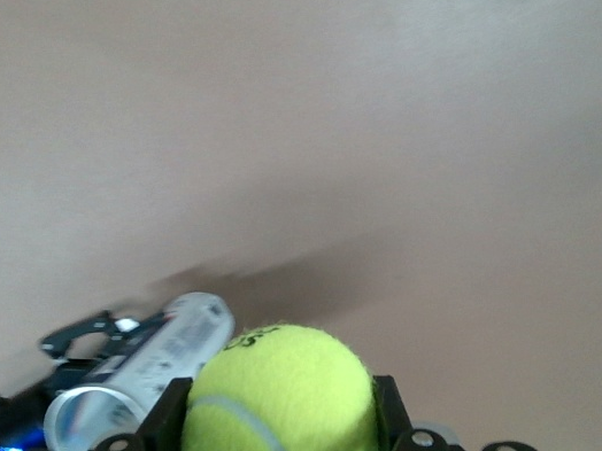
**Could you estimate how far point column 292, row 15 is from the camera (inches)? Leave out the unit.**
16.5

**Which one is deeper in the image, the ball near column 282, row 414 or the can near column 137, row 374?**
can

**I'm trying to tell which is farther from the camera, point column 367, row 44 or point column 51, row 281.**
point column 51, row 281

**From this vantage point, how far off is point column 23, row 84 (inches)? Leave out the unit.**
18.0

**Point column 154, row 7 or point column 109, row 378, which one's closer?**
point column 109, row 378

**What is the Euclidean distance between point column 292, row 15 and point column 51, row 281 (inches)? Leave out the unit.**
15.4

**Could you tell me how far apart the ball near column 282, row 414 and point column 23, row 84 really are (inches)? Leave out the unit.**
18.7

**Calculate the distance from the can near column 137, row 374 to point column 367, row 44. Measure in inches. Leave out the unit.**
13.8

